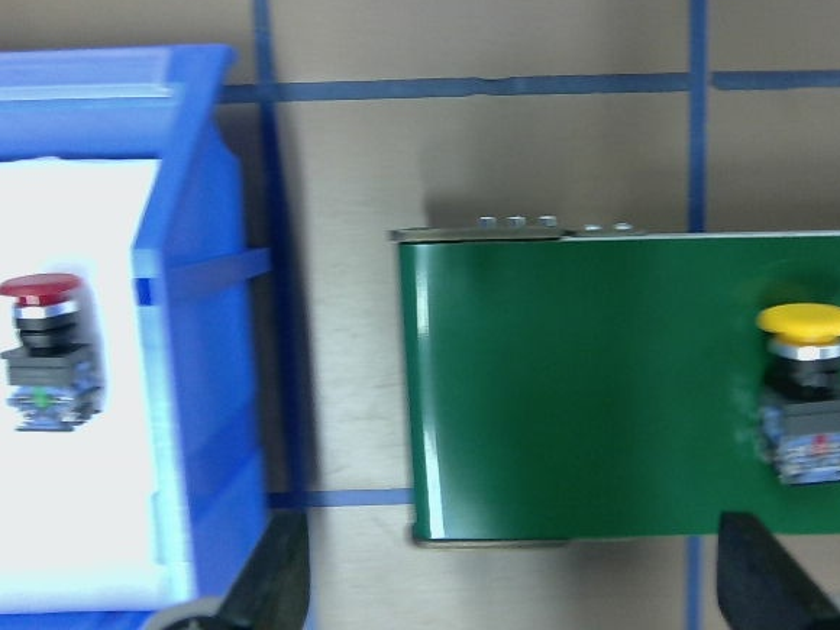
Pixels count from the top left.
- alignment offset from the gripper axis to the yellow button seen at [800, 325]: 5.5 in right, 0.9 in up
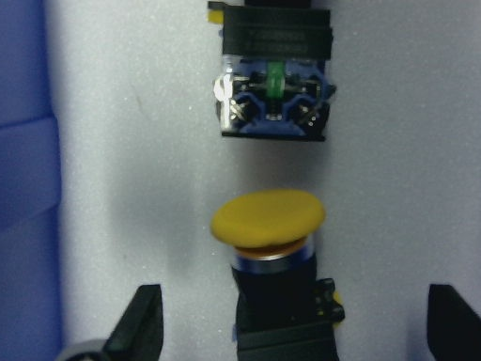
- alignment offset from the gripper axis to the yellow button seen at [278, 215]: 0.3 in left, 1.3 in up
